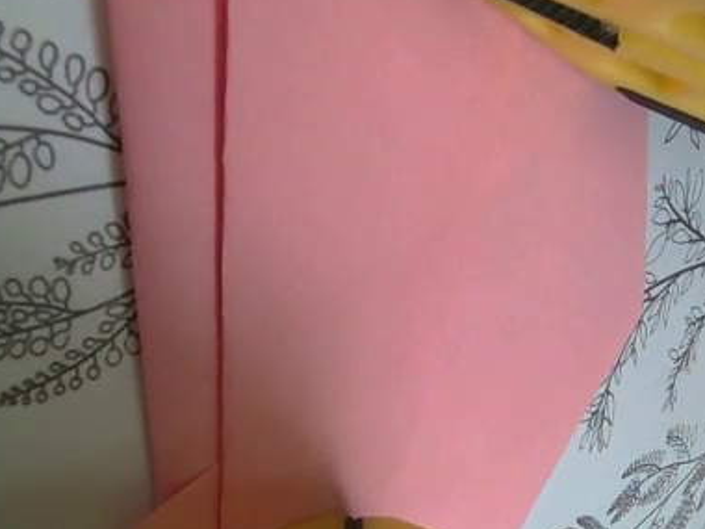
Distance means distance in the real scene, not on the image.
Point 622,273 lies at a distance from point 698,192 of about 3.3 centimetres.
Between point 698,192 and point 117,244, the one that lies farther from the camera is point 698,192.
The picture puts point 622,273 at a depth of 12.8 centimetres.
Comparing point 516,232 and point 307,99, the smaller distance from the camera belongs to point 307,99.
